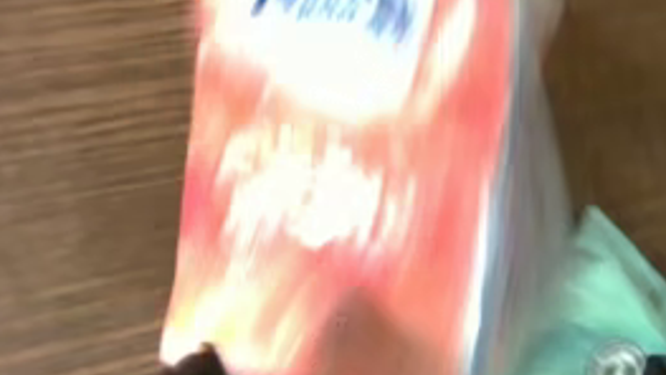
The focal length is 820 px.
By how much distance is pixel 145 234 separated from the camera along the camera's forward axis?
6.35 inches

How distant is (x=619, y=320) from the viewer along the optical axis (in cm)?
16.0

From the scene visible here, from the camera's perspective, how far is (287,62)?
5.77 inches

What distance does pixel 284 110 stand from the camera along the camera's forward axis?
14.7cm

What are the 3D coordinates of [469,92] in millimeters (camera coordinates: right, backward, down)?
(25, -146, -17)

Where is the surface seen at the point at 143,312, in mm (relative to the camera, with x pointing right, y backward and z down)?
(-34, -161, 23)

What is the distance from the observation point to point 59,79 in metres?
0.158

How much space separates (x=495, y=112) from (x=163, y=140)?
6.4 centimetres

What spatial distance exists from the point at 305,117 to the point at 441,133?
0.080 feet

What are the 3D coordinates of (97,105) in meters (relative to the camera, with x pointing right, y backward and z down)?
(-0.044, -0.160, -0.016)

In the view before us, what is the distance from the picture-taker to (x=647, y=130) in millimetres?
195

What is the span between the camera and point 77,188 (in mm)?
158

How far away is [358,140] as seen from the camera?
14.6cm

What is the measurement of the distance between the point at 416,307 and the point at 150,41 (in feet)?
0.237

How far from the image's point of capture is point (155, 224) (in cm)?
16.2
